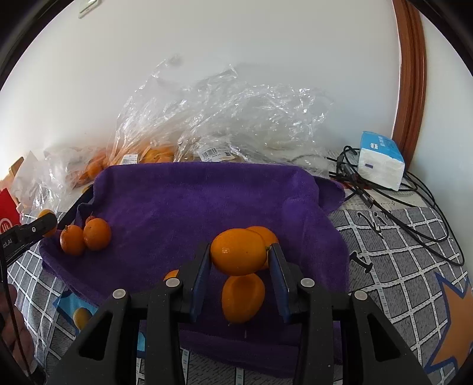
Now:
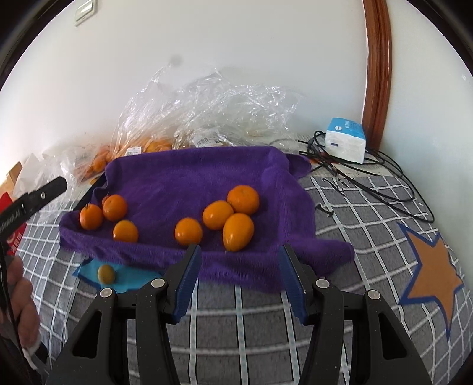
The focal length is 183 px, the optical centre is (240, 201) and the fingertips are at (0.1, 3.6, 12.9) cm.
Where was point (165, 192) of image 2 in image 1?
[159, 217]
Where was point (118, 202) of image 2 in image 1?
[99, 229]
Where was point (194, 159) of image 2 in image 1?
[198, 176]
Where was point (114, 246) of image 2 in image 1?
[94, 284]
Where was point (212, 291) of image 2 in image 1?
[206, 369]
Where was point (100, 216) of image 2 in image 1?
[80, 243]
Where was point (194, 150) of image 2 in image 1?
[198, 164]
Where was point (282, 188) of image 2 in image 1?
[310, 228]
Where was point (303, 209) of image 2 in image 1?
[336, 260]
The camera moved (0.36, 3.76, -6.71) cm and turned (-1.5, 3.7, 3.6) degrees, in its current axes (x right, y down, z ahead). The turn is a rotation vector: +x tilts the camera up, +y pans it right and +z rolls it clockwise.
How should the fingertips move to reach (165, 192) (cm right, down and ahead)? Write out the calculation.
In image 1: (159, 217)
Lens distortion: too large to triangulate
Estimated depth ≈ 27.2 cm
Right of the camera ≈ -11.9 cm
Down from the camera ≈ -1.5 cm
From the fingertips = (right, down, depth) - fingertips = (-11.9, -1.5, 27.2) - (0.1, 3.6, 12.9) = (-12.0, -5.1, 14.3) cm
Between the fingers? no
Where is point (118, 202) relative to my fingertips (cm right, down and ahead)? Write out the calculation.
In image 1: (99, 229)
Lens distortion: too large to triangulate
Estimated depth ≈ 22.3 cm
Right of the camera ≈ -17.7 cm
Down from the camera ≈ 0.2 cm
From the fingertips = (right, down, depth) - fingertips = (-17.7, 0.2, 22.3) - (0.1, 3.6, 12.9) = (-17.8, -3.4, 9.4) cm
Between the fingers? no
